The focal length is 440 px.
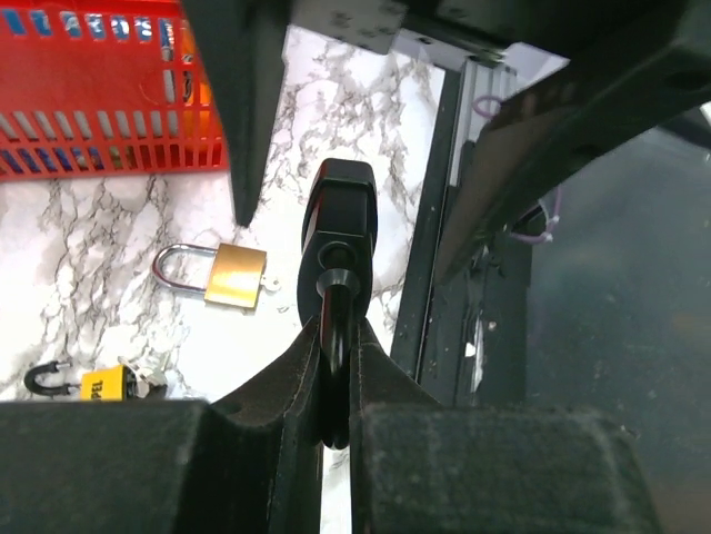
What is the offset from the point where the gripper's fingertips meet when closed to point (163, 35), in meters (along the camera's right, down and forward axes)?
(-0.143, -0.200, 0.180)

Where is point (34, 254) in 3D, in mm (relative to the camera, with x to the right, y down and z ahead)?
(-318, -18, 423)

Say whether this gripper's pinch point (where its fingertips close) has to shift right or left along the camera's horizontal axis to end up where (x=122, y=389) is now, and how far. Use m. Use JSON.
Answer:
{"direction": "left", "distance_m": 0.192}

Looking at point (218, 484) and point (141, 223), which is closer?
point (218, 484)

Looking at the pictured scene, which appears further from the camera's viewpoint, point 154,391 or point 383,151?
point 383,151

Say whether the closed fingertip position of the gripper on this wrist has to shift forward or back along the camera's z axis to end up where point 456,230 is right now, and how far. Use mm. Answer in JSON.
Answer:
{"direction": "forward", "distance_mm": 22}

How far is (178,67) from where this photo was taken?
0.358m

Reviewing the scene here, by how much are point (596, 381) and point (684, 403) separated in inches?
4.95

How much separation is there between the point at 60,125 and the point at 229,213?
175 mm

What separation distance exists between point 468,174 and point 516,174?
4.6cm

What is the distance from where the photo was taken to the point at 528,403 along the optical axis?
0.482m

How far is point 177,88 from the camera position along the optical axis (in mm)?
379

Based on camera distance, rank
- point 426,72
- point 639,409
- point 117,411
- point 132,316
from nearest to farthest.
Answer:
point 117,411 < point 132,316 < point 639,409 < point 426,72

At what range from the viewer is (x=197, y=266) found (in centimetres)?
45.8

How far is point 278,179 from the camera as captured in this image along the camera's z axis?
0.533 metres

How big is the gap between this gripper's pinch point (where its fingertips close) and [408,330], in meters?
0.348

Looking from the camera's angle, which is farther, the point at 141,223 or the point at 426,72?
the point at 426,72

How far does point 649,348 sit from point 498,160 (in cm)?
54.5

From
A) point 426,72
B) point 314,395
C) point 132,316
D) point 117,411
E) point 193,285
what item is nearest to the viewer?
point 117,411

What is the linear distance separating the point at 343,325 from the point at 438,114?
2.009 ft

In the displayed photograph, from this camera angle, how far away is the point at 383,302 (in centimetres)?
49.5

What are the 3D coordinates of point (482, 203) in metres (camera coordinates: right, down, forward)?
(0.043, -0.024, 0.149)

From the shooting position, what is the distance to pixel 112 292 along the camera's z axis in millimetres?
425

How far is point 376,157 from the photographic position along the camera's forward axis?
588 mm

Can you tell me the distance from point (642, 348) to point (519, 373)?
193mm

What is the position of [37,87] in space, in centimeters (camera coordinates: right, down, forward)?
(-25.7, -14.8, 34.5)

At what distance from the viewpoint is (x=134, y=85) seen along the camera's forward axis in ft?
1.199
